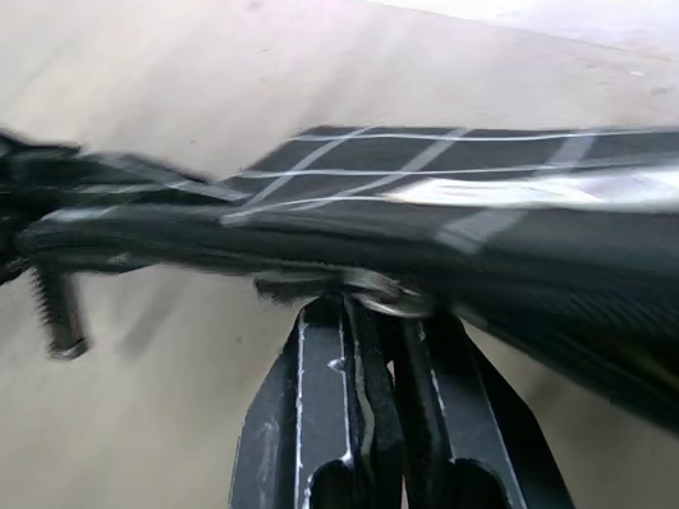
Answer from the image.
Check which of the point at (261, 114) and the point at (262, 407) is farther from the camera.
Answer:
The point at (261, 114).
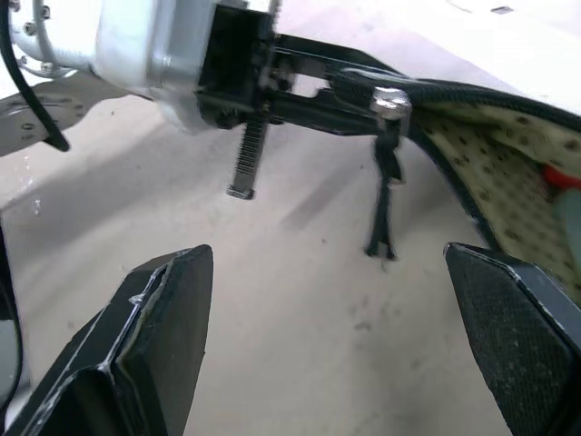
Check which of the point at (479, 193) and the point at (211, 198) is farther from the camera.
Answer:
The point at (211, 198).
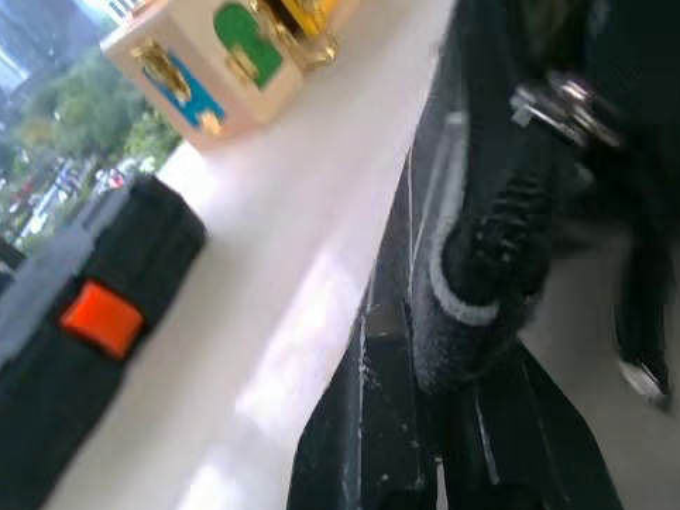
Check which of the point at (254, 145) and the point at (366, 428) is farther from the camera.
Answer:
The point at (254, 145).
